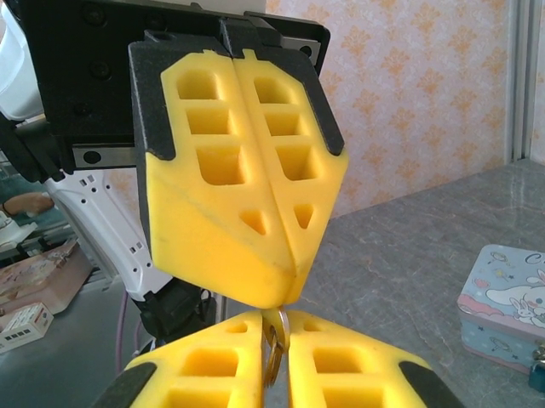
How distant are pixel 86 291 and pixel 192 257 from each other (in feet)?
2.825

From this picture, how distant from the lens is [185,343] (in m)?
0.072

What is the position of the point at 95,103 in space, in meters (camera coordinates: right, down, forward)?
(-0.058, -0.032, 0.106)

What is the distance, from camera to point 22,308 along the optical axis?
2.310 feet

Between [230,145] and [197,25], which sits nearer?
[230,145]

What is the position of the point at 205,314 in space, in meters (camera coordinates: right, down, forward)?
(-0.116, 0.188, 0.547)

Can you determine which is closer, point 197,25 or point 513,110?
point 197,25

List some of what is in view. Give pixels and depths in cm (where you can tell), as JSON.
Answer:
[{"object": "tin", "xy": [502, 307], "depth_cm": 36.5}, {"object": "key", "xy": [274, 348]}, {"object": "padlock", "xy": [538, 374]}]

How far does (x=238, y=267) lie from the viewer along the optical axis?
7.1cm

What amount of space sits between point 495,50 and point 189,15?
81.0 centimetres

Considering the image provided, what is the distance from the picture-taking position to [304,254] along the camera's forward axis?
0.227 feet

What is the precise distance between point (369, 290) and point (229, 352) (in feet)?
1.682

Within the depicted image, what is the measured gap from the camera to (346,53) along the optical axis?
0.667 meters

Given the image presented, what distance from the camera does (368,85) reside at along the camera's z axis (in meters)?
0.699

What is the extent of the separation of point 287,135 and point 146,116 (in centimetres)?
3.7

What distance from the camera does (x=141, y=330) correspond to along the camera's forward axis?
0.626 metres

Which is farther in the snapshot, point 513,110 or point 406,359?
point 513,110

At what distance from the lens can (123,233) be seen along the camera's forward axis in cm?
43.7
